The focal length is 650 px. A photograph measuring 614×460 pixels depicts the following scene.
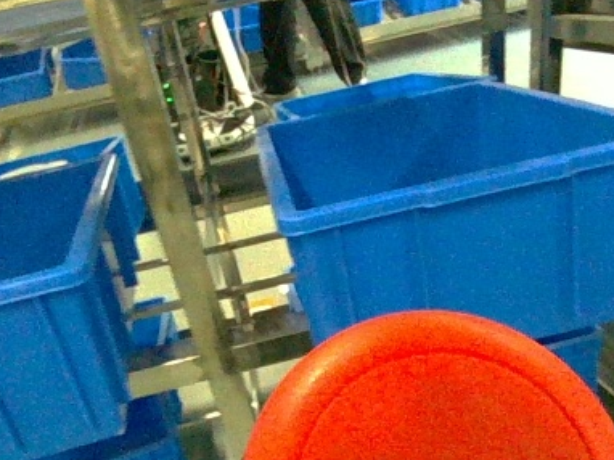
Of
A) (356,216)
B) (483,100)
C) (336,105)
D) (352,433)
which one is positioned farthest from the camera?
(336,105)

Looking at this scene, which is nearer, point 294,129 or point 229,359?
point 229,359

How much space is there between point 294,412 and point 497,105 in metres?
0.894

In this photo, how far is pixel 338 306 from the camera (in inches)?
21.54

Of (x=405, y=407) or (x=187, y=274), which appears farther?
(x=187, y=274)

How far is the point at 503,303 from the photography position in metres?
0.569

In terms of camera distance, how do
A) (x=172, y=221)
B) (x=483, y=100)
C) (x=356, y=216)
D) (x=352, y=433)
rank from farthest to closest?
1. (x=483, y=100)
2. (x=172, y=221)
3. (x=356, y=216)
4. (x=352, y=433)

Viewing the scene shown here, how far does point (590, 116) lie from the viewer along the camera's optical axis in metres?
0.670

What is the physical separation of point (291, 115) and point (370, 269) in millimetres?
706

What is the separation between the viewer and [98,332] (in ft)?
1.827

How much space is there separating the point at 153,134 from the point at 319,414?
0.544 meters

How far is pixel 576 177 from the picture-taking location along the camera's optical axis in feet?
1.755

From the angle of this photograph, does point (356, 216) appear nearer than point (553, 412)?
No

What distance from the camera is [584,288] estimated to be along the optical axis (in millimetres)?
576

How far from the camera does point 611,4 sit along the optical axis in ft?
4.027

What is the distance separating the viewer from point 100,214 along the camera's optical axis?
659mm

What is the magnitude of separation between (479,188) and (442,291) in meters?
0.097

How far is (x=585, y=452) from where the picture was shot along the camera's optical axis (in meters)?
0.063

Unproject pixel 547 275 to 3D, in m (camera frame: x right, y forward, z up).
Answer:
(0.212, 0.566, -0.041)

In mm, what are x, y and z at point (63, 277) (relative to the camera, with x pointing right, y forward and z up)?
(-188, 501, -37)

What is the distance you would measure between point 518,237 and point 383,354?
511mm

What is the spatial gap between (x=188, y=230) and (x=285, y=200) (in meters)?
0.117

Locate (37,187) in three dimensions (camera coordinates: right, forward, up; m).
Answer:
(-0.373, 0.914, 0.058)
